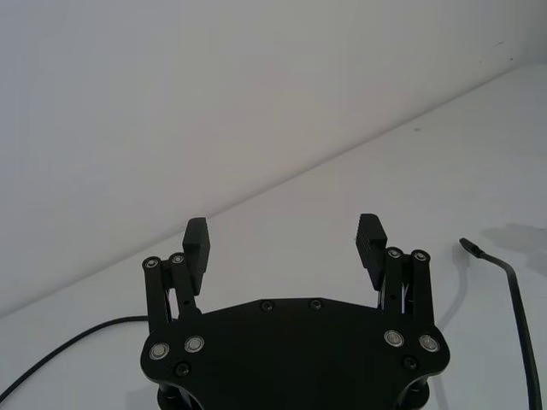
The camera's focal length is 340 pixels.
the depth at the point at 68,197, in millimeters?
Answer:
It's roughly 326 millimeters from the lens.
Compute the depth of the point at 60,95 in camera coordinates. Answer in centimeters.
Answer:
The camera is 29.0 centimeters from the point at 60,95.
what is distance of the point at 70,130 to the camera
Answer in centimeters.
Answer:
It's 30.4 centimeters away.
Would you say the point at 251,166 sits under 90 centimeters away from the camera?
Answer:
Yes.
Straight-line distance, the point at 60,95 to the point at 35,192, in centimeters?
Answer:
roughly 9.3 centimeters
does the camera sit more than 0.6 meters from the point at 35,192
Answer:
No.
